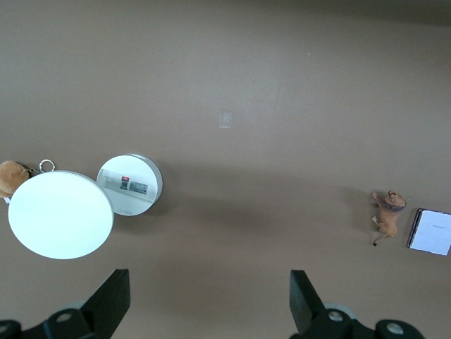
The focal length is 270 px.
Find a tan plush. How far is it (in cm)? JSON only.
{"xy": [11, 176], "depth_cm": 50.9}
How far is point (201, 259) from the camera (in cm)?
57.6
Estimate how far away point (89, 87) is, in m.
0.519
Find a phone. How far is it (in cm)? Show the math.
Location: (432, 232)
Edges: (427, 252), (435, 211)
Size in the image = sqrt((435 - 427)**2 + (252 - 211)**2) = 42 px
Actual size ~ 8.9 cm
Distance from the camera = focal length * actual size / size in the image = 270 * 8.9 / 42 = 57.2 cm
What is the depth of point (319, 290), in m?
0.584
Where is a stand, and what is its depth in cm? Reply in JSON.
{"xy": [130, 185], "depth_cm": 52.0}
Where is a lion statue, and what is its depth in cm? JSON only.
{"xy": [387, 212], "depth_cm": 50.5}
